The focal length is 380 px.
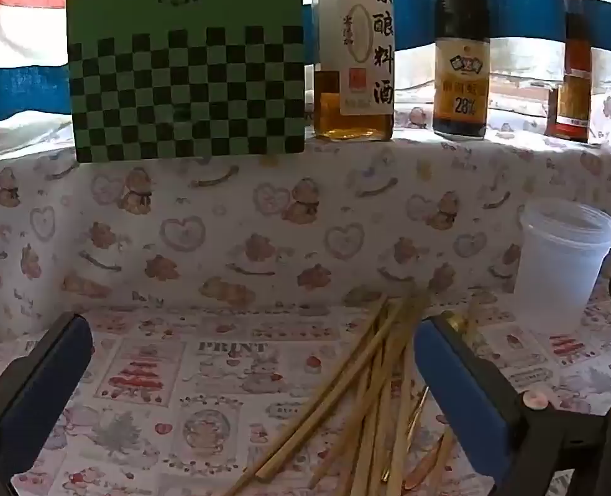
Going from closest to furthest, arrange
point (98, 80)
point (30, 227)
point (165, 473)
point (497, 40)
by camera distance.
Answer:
point (165, 473)
point (98, 80)
point (30, 227)
point (497, 40)

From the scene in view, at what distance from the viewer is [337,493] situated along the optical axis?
0.174 m

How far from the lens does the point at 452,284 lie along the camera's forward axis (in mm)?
373

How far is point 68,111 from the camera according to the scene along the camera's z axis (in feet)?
0.982

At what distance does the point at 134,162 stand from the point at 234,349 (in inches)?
6.58

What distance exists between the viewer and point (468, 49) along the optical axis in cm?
31.3

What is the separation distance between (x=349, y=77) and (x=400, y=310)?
0.206 m

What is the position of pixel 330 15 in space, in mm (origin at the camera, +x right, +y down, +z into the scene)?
(26, -186, 268)

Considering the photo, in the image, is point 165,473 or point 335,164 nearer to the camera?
point 165,473

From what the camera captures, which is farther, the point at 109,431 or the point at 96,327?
the point at 96,327

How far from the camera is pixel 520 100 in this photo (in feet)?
1.470

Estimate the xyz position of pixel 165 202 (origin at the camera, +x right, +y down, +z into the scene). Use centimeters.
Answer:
(-10.9, -3.5, 28.4)

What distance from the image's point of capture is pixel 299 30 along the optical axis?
0.769 feet

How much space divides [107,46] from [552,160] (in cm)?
42.5

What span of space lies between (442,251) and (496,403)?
0.299 metres

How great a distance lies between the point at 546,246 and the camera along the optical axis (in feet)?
0.900

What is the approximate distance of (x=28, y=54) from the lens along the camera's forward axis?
0.808 feet
